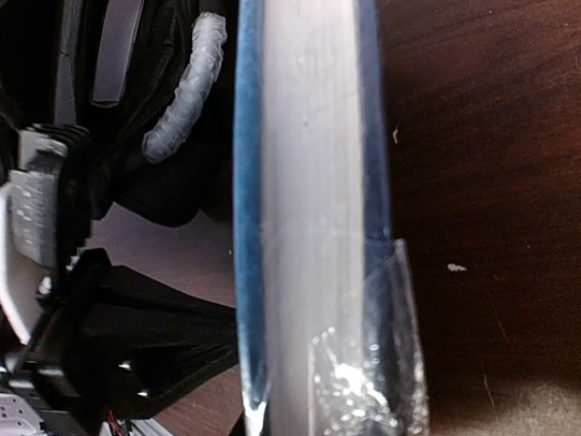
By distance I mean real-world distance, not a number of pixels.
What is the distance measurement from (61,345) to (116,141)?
0.180 m

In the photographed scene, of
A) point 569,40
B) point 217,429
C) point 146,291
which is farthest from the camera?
point 217,429

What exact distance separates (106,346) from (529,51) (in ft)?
0.711

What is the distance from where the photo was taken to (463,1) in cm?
13.7

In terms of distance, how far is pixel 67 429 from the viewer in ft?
0.398

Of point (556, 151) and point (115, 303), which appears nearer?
point (556, 151)

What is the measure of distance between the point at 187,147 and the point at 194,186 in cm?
3.2

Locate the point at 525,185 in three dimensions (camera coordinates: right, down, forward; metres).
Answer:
(0.092, -0.013, 0.122)

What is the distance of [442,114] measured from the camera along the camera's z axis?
149 mm

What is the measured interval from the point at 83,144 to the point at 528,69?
0.181 m

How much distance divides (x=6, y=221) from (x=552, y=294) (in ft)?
0.685

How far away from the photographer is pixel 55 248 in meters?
0.115

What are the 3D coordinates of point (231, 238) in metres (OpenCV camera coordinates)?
(-0.042, 0.015, 0.260)

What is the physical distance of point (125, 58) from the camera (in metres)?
0.356

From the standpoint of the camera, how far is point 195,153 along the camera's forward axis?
0.805 feet

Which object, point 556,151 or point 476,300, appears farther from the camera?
point 476,300

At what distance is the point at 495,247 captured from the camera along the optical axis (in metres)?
0.131

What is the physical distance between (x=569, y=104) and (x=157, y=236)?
1.161 ft

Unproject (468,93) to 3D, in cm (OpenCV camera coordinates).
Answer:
(7.7, -5.4, 13.9)

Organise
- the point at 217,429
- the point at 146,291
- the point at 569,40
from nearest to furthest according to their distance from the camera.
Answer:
the point at 569,40, the point at 146,291, the point at 217,429

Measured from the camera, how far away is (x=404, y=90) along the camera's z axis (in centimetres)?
16.3

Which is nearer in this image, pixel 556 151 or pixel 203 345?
pixel 556 151

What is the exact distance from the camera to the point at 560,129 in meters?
0.111
